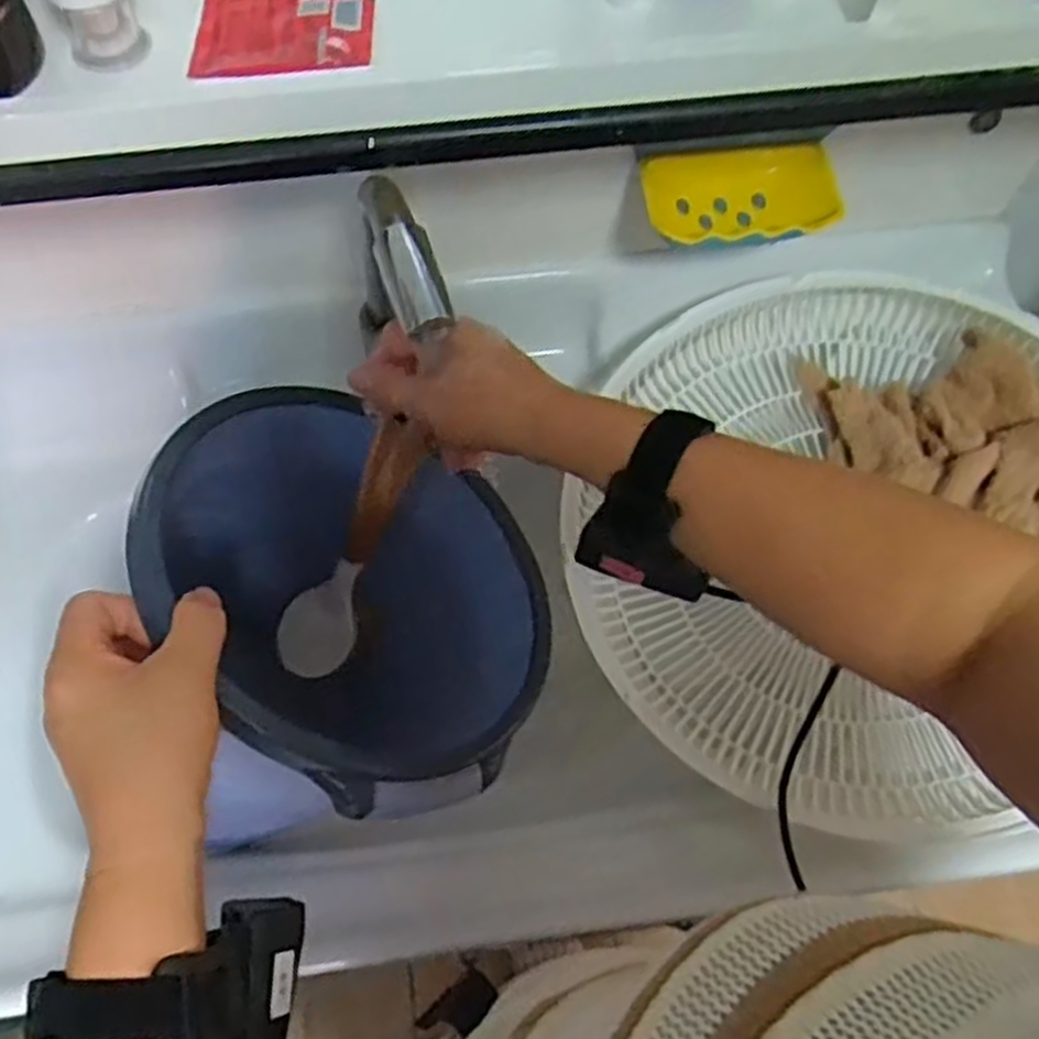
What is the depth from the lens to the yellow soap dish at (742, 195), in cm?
56.1
